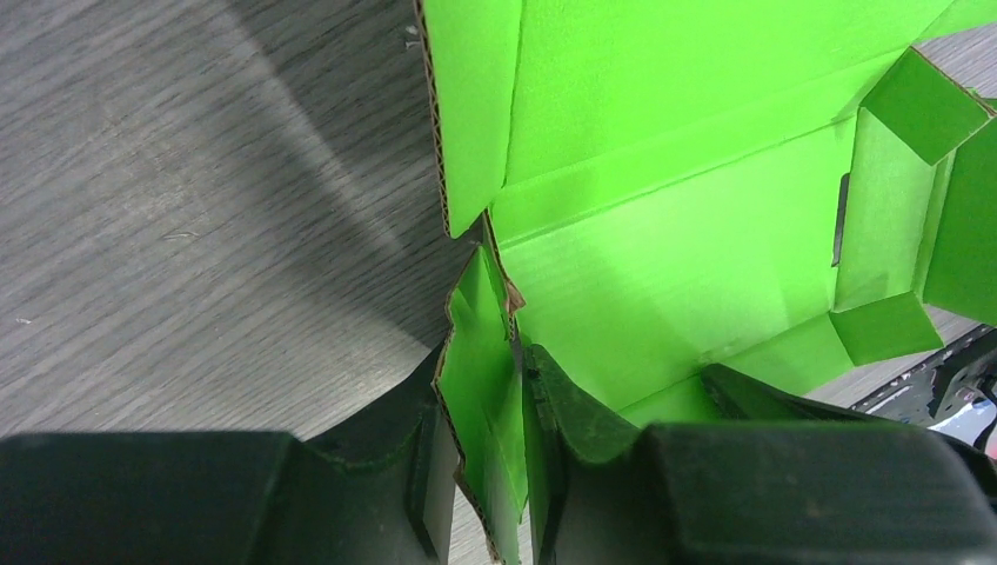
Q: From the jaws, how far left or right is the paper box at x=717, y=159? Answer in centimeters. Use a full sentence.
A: To line the gripper up with the paper box, it needs to move 6.4 cm to the right.
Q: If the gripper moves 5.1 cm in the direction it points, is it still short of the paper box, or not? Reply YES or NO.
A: NO
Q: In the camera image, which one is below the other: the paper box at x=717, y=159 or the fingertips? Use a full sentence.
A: The fingertips appear below the paper box at x=717, y=159 in the camera image.
